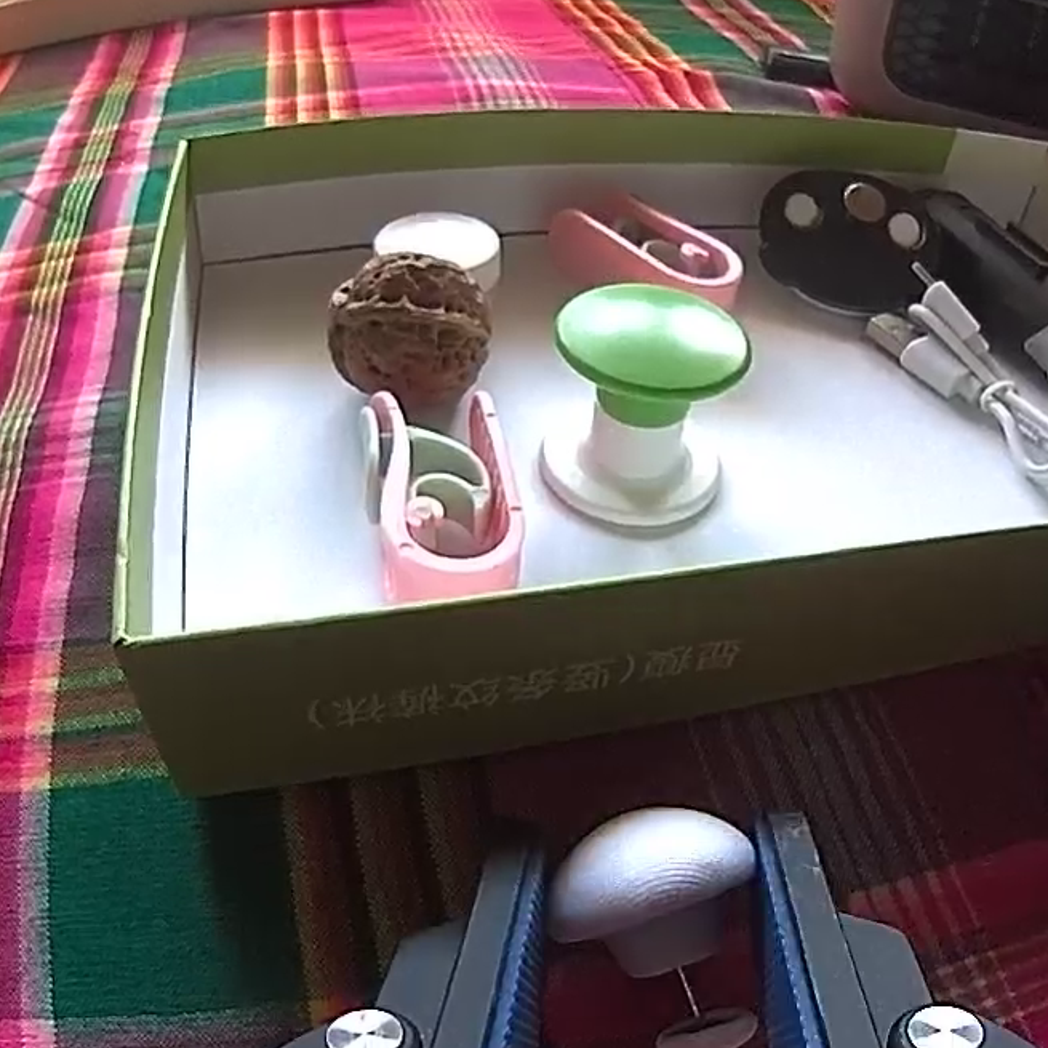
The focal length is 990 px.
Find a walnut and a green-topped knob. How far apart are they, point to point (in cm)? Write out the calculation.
Walnut: pixel (410, 325), depth ≈ 16.6 cm
Green-topped knob: pixel (660, 354), depth ≈ 15.6 cm
Difference across the image ≈ 4.5 cm
Depth difference = 16.6 − 15.6 = 1.0 cm
Straight-line distance = √(difference across the image² + depth difference²) = √(4.5² + 1.0²) = 4.6 cm
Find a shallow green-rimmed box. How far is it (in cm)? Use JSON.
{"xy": [268, 671], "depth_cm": 10.8}
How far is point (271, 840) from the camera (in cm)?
12.8
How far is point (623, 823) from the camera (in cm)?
11.3
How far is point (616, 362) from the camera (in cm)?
15.3
